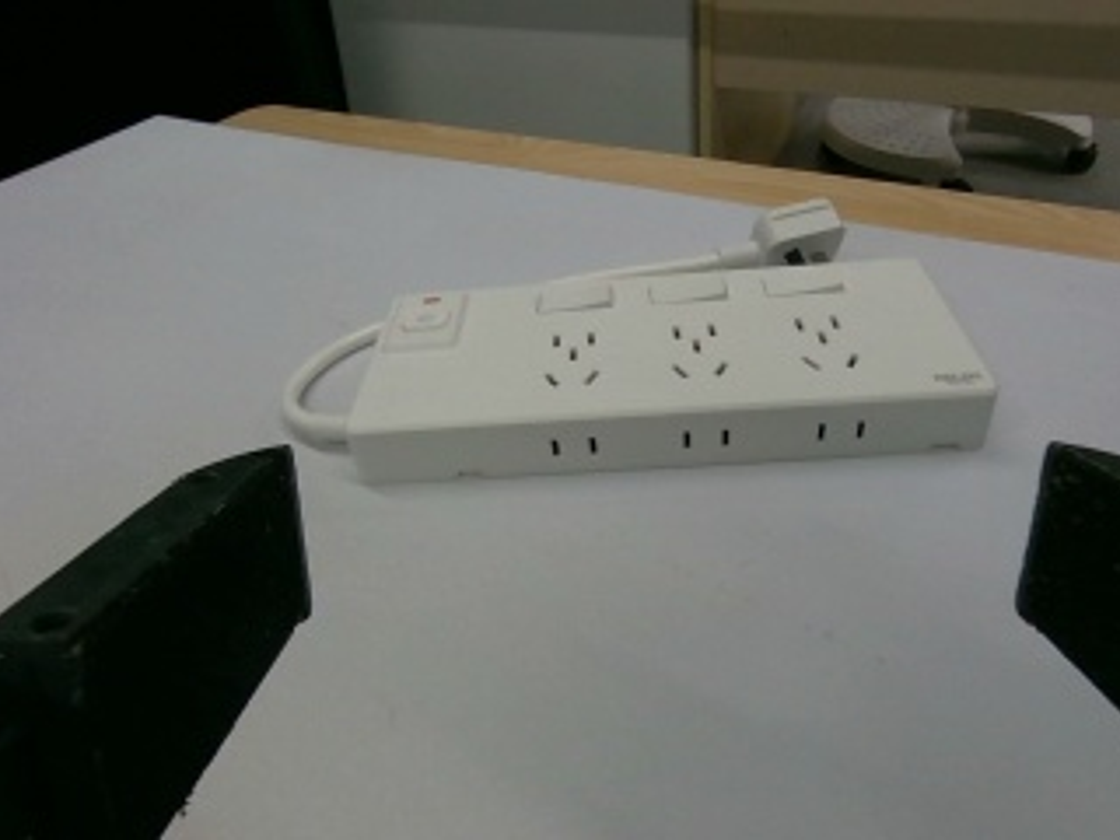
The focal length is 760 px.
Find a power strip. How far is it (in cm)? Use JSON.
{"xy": [810, 358], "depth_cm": 25.7}
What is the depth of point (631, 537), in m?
0.236
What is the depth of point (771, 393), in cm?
24.6
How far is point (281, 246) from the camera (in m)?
0.411
